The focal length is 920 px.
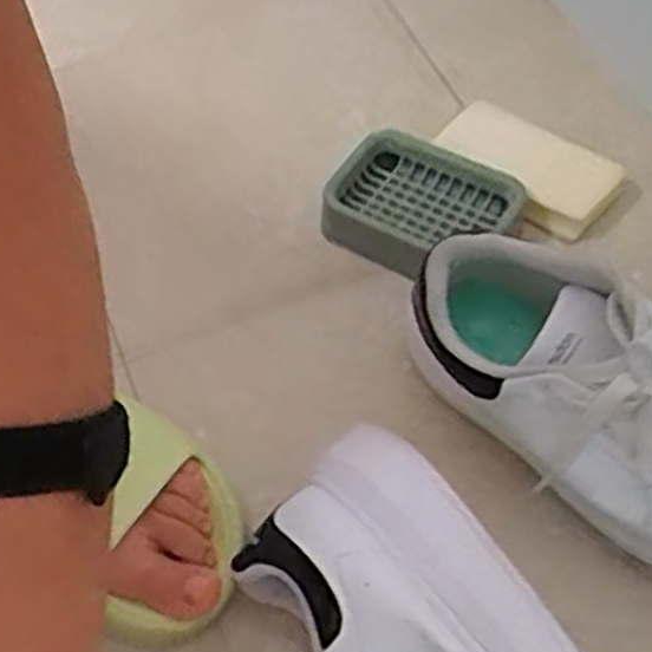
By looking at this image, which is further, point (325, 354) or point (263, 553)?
point (325, 354)

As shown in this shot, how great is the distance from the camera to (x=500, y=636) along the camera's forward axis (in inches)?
15.08

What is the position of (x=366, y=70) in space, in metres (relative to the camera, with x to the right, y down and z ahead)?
(0.031, -0.198, 0.741)

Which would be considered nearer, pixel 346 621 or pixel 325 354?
pixel 346 621

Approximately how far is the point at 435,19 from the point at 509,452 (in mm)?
369

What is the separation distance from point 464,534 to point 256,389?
0.204m

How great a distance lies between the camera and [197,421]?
22.19 inches

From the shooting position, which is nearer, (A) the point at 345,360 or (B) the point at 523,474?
(B) the point at 523,474

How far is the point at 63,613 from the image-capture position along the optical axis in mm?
271

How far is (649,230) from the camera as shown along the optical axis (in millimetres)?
674

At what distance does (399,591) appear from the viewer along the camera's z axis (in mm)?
406

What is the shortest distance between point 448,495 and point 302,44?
0.462 m

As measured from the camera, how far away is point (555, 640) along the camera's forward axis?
0.377m

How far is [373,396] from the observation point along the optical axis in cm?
56.9

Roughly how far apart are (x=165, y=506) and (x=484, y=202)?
312mm

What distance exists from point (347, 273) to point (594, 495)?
0.734 feet

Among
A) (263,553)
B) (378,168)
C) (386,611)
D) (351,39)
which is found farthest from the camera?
(351,39)

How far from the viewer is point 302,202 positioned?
63.7 centimetres

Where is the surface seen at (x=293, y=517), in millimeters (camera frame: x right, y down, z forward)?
(-16, 96, 449)

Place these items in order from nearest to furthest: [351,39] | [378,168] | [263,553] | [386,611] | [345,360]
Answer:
[386,611] → [263,553] → [345,360] → [378,168] → [351,39]

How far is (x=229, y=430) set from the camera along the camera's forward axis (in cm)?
56.2

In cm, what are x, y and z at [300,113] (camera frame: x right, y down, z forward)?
(-2.0, -15.9, 70.8)

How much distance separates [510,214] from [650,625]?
282 mm
